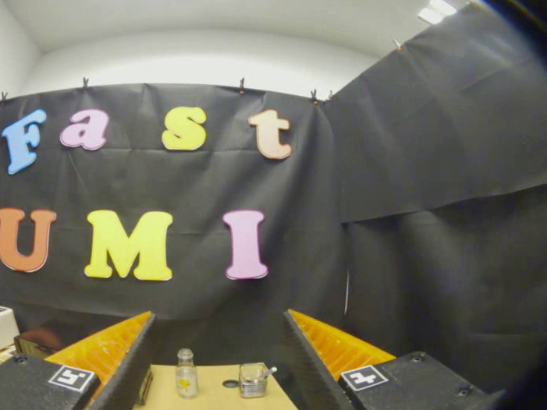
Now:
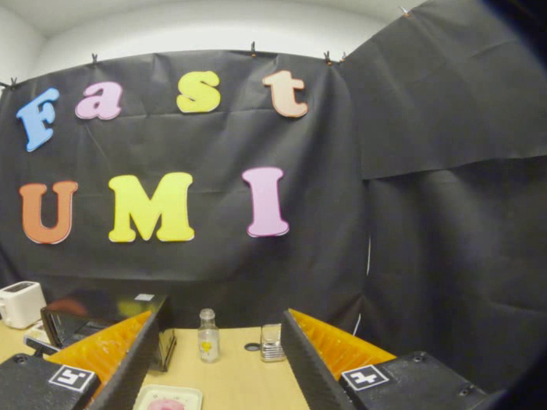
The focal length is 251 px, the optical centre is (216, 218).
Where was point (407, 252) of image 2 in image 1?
[385, 293]
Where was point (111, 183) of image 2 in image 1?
[90, 217]
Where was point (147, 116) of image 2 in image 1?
[131, 150]
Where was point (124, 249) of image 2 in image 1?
[99, 285]
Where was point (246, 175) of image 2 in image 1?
[226, 218]
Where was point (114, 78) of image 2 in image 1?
[102, 106]
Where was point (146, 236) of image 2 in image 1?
[122, 273]
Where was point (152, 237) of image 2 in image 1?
[129, 274]
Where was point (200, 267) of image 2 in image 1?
[177, 307]
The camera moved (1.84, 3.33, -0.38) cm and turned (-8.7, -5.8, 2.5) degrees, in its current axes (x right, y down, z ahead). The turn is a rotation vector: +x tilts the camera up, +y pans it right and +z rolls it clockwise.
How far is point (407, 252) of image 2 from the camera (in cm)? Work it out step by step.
Match in image 1: (385, 293)
Lens distortion: too large to triangulate
Depth ≈ 72.7 cm
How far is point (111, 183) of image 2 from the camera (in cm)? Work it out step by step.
Match in image 1: (90, 217)
Lens distortion: too large to triangulate
Depth ≈ 96.9 cm
